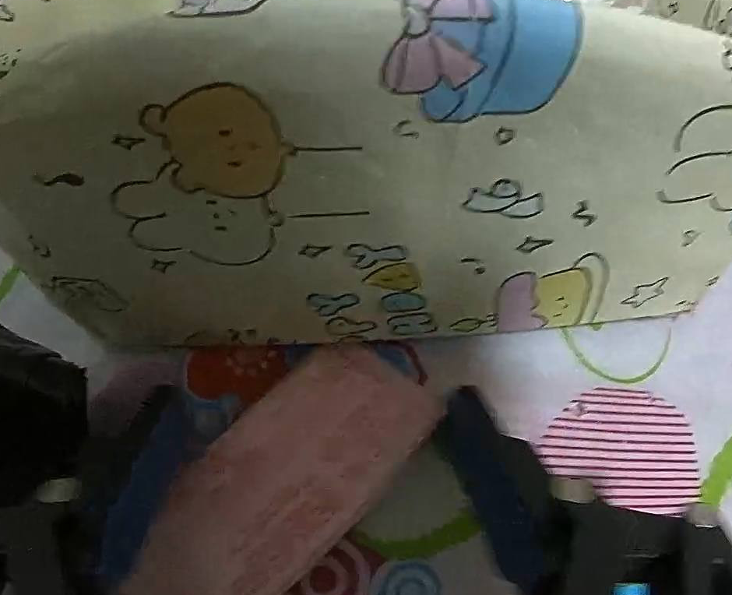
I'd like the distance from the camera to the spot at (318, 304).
About 110 mm.
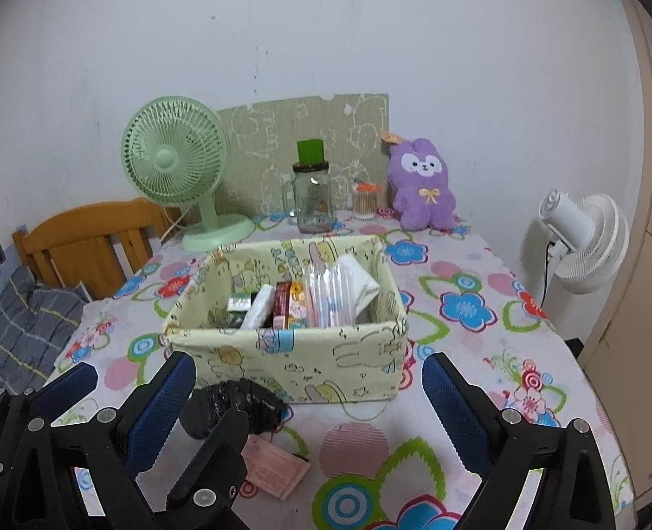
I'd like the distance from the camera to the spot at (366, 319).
About 285 mm.
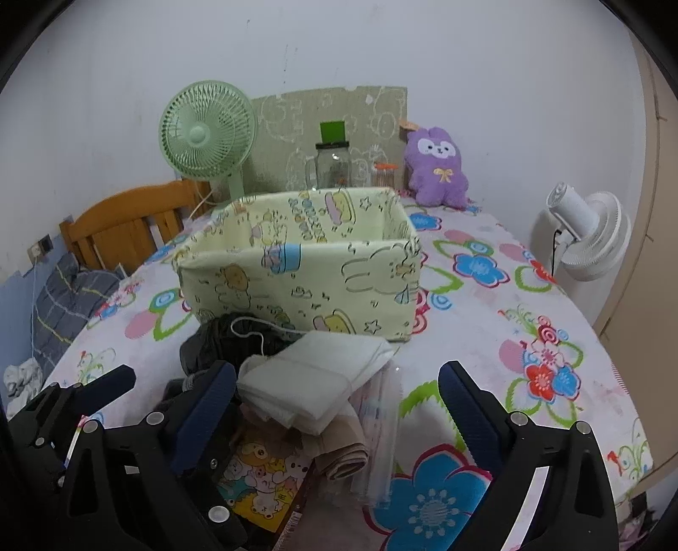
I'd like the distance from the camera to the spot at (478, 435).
About 71 mm.
